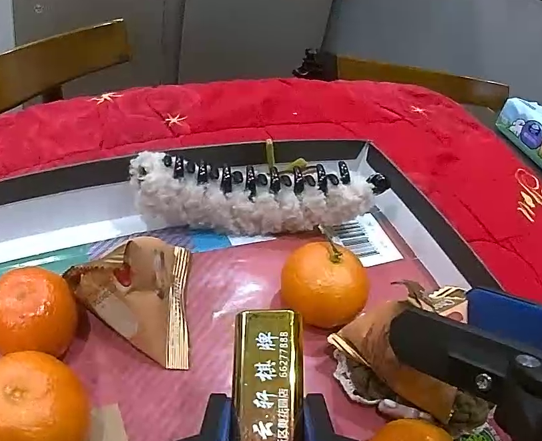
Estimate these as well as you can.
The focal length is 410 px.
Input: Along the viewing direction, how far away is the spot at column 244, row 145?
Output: That's 0.227m.
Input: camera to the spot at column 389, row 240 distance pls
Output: Roughly 0.237m.
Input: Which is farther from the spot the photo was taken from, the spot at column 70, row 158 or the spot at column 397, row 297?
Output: It's the spot at column 70, row 158.
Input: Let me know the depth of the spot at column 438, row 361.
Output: Close to 0.110m.
